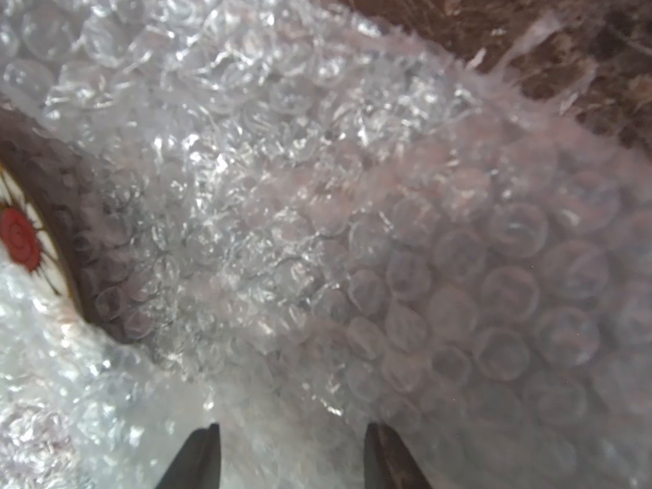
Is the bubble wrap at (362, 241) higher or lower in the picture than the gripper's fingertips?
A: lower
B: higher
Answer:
B
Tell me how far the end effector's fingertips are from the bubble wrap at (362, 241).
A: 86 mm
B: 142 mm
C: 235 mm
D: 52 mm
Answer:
D
